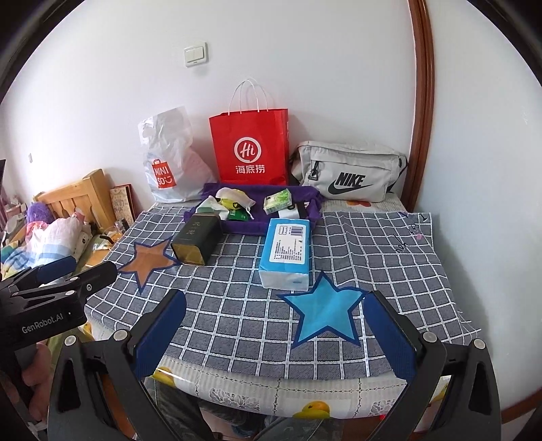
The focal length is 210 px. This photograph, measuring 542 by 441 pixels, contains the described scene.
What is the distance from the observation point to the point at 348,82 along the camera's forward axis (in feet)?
1.771

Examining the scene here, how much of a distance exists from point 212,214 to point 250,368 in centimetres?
36.4

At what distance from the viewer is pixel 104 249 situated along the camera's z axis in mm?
747

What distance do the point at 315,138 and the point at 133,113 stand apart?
0.766 meters

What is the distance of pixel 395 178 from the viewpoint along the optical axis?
60.5cm

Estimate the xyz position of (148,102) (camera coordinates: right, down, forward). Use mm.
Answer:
(-510, -517, 608)

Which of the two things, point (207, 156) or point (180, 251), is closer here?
point (180, 251)

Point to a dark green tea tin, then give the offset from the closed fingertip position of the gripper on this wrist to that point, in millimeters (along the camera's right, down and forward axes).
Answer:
[196, 239], offset (-170, -19, 295)

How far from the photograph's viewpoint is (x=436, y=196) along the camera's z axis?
0.551 meters

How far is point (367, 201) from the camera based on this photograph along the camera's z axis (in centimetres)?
63.5

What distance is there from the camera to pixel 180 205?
66.2 centimetres

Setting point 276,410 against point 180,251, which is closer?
point 276,410

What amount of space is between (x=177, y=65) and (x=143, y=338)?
2.798ft

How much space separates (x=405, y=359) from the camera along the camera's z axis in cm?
6.1

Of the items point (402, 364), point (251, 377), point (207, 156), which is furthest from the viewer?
point (207, 156)

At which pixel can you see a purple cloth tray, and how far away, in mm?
(305, 193), 637 mm

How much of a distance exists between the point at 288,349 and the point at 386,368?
0.164 m

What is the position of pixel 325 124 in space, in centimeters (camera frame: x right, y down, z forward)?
(17.1, -36.7, 64.1)

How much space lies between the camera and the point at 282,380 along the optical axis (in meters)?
0.253

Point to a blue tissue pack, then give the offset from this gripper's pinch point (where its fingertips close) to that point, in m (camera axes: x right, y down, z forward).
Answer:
[286, 253], offset (0.020, 0.005, 0.257)
